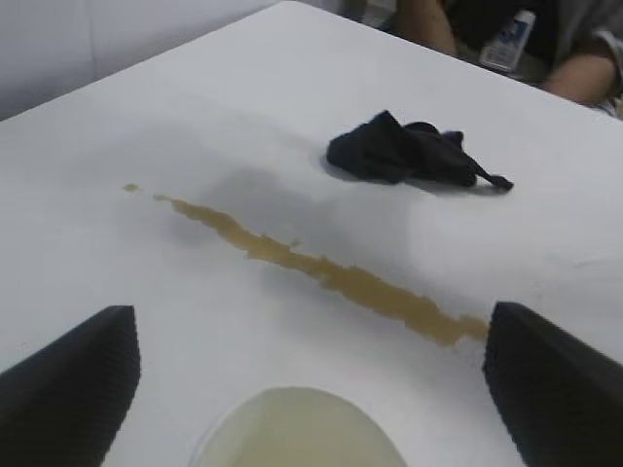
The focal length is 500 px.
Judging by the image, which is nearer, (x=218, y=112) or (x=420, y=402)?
(x=420, y=402)

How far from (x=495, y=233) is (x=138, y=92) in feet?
1.065

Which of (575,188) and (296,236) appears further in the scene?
(575,188)

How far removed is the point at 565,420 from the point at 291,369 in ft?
0.627

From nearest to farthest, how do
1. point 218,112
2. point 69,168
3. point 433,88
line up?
1. point 69,168
2. point 218,112
3. point 433,88

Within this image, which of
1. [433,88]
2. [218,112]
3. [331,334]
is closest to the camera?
[331,334]

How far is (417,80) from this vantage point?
0.645 metres

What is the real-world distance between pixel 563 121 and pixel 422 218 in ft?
1.284

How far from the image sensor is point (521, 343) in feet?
0.348

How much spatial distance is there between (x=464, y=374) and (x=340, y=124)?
0.910 feet

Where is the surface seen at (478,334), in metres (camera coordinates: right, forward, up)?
(0.105, 0.329, -0.074)

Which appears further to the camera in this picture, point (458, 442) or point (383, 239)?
point (383, 239)

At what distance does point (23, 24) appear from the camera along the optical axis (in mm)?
421

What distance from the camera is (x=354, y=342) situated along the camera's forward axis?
294 mm

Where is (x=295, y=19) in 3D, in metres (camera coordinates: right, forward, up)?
(-0.030, 0.692, 0.275)

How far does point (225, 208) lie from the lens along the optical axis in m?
0.349

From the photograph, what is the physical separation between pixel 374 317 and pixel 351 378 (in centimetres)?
4.9

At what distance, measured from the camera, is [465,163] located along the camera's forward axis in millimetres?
454

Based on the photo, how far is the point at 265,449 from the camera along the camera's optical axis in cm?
23.2

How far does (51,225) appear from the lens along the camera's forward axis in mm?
293

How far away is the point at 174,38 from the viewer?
563mm

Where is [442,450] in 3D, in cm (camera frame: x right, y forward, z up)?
(6.4, 26.0, -11.9)

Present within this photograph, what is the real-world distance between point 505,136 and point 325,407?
43.6cm
